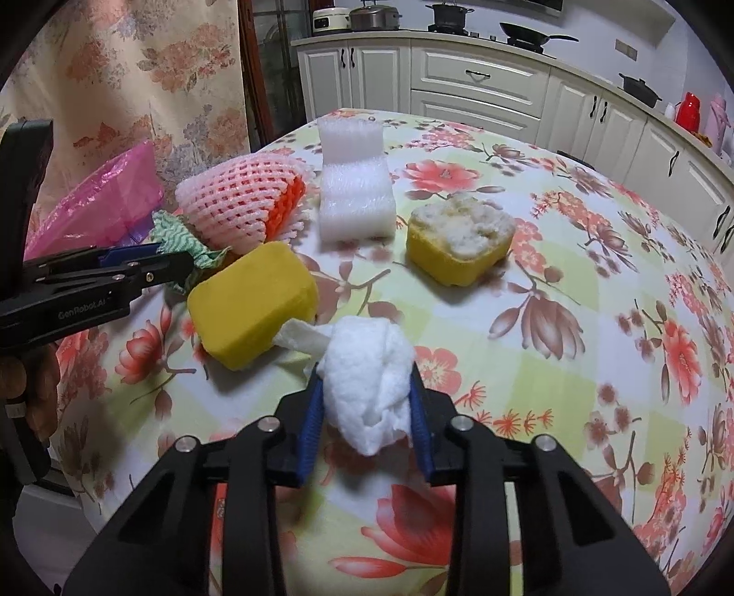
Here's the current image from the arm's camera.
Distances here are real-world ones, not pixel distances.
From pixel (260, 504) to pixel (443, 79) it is 167.1 centimeters.
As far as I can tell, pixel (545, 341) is 14.1 centimeters from the camera.
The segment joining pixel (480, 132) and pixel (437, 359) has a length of 36.4 centimeters.
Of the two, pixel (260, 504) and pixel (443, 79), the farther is pixel (443, 79).
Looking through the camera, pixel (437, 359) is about 14.1 centimeters away.
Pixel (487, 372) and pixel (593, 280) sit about 12.8 centimeters from each other.
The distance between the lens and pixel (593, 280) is 16.6 centimeters.
